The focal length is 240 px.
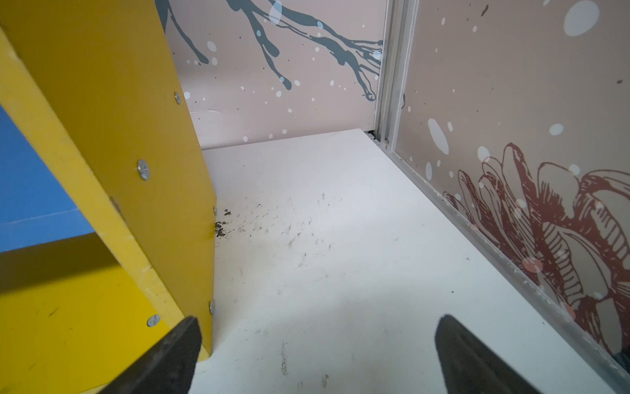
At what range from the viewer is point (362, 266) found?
248mm

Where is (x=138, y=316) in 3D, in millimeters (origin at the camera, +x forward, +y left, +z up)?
(203, 146, -92)

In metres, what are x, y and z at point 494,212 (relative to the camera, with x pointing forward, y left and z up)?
(0.306, -0.232, -0.018)

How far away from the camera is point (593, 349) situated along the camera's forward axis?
0.221m

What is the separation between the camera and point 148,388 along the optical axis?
6.9cm

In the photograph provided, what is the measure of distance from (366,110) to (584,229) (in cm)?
37.7

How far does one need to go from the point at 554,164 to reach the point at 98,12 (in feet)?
1.183

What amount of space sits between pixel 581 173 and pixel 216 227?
1.225ft

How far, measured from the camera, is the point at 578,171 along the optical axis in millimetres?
211

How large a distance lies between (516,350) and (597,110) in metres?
0.193

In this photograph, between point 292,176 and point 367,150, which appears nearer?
point 292,176

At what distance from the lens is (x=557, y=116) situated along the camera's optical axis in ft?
0.714

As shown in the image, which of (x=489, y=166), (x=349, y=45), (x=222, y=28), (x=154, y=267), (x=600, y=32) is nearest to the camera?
(x=154, y=267)

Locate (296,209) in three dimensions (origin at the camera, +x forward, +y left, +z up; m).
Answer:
(0.316, 0.024, -0.015)

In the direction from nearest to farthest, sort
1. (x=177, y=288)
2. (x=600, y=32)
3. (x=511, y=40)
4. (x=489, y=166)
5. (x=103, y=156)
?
(x=103, y=156) < (x=177, y=288) < (x=600, y=32) < (x=511, y=40) < (x=489, y=166)

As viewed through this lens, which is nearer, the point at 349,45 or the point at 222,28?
the point at 222,28

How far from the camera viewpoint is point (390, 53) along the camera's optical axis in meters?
0.432

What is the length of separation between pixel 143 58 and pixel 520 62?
0.340 meters

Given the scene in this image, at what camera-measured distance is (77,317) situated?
0.205 metres

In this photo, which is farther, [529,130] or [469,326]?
[529,130]

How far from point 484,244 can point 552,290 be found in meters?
0.078

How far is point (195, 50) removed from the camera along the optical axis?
0.384 metres

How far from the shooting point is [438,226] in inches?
11.27
